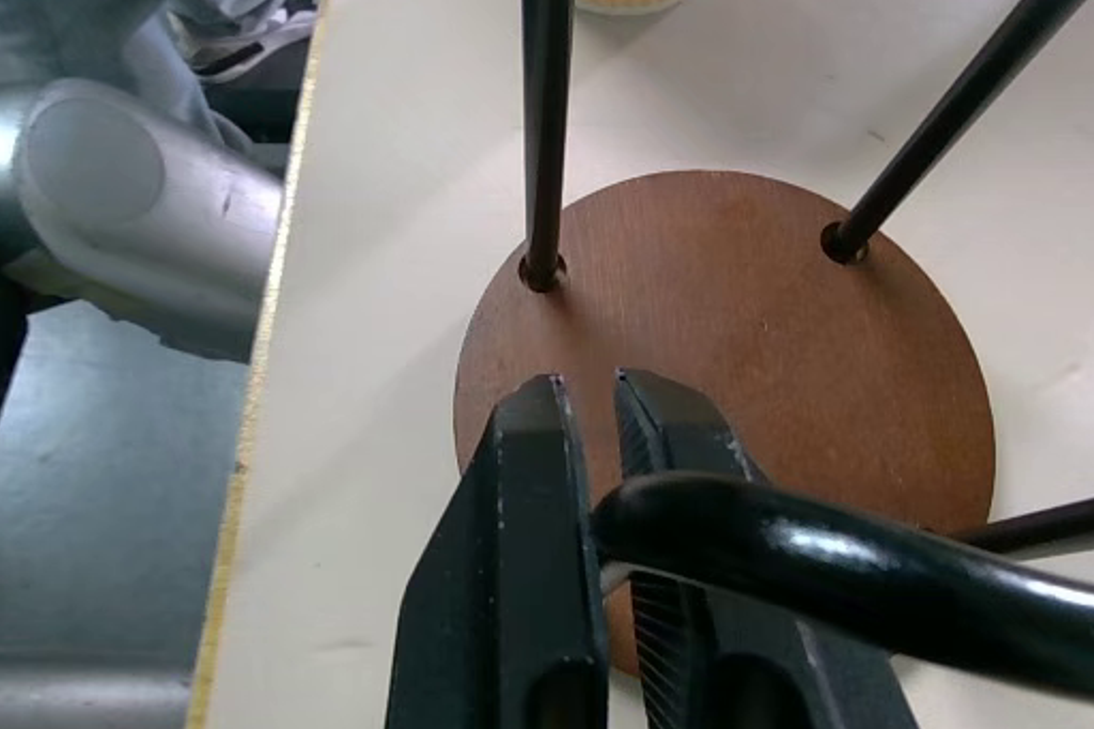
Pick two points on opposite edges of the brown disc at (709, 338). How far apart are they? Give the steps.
Physical span ≈ 10.4 cm
Endpoints: (475, 314), (978, 367)
Span in pixels = √((978 - 475)² + (367 - 314)²) = 506 px
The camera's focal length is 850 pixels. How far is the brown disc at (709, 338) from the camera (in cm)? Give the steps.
Depth = focal length × physical span / span in pixels = 850 × 10.4 / 506 = 17.5 cm
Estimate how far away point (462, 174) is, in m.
0.203
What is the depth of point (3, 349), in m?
0.301
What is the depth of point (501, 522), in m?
0.069
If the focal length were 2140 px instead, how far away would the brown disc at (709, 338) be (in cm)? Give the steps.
Depth = focal length × physical span / span in pixels = 2140 × 10.4 / 506 = 44.0 cm
